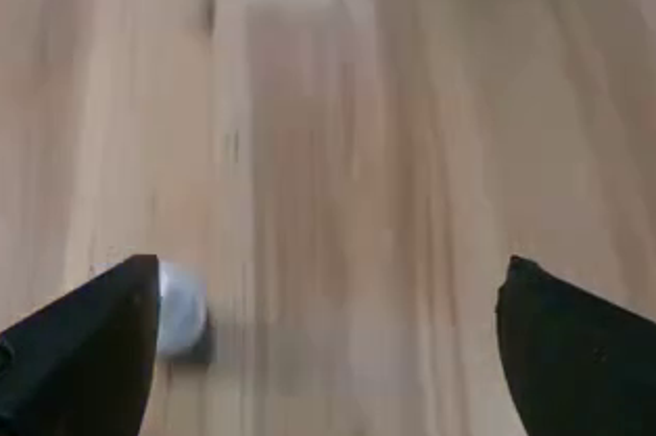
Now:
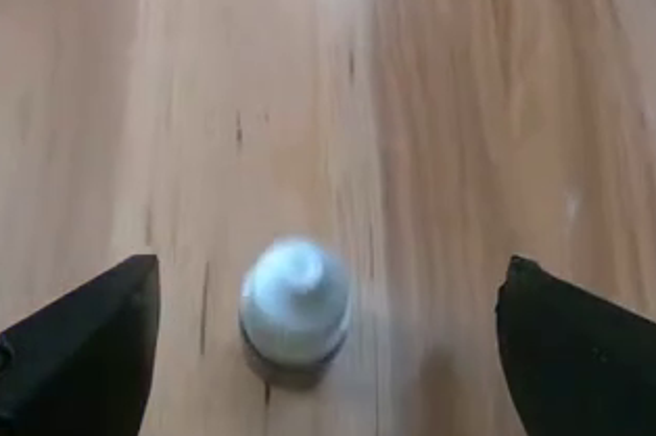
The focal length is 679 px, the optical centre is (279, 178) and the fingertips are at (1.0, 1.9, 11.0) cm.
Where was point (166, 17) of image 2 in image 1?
[104, 115]
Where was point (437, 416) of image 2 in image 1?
[285, 394]
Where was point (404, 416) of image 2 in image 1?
[262, 396]
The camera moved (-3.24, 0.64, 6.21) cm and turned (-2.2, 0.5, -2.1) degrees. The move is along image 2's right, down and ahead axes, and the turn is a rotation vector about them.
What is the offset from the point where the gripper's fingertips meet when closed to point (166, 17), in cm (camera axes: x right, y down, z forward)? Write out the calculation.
In image 1: (104, 115)
Lens distortion: small
Corrected for the turn = (104, 115) rotated by (2.2, -0.5, 2.1) degrees = (100, 82)
Parallax in x = 100 - 166 = -66 px
Pixels from centre = 100 - 279 = -179 px
Depth = (focal length * move right - pixels from centre * move ahead) / parallax = (679 * (-3.24) - (-179) * 6.21) / (-66) = (-2199.96 - (-1111.59)) / (-66) = -1088.37 / (-66) = 16.5 cm
Right of the camera = (x - centre x) * depth / focal length = (166 - 279) * 16.5 / 679 = -2.7 cm
Down from the camera = (y - centre y) * depth / focal length = (17 - 178) * 16.5 / 679 = -3.9 cm
From the fingertips = (right, down, depth) - fingertips = (-2.7, -3.9, 16.5) - (1.0, 1.9, 11.0) = (-3.7, -5.8, 5.5) cm
Between the fingers? no
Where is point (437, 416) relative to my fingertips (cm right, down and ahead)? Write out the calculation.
In image 1: (285, 394)
Lens distortion: small
Corrected for the turn = (285, 394) rotated by (2.2, -0.5, 2.1) degrees = (272, 366)
Parallax in x = 272 - 437 = -165 px
Pixels from centre = 272 - 279 = -7 px
Depth = (focal length * move right - pixels from centre * move ahead) / parallax = (679 * (-3.24) - (-7) * 6.21) / (-165) = (-2199.96 - (-43.47)) / (-165) = -2156.49 / (-165) = 13.1 cm
Right of the camera = (x - centre x) * depth / focal length = (437 - 279) * 13.1 / 679 = 3.0 cm
Down from the camera = (y - centre y) * depth / focal length = (416 - 178) * 13.1 / 679 = 4.6 cm
From the fingertips = (right, down, depth) - fingertips = (3.0, 4.6, 13.1) - (1.0, 1.9, 11.0) = (2.0, 2.7, 2.1) cm
Between the fingers? no
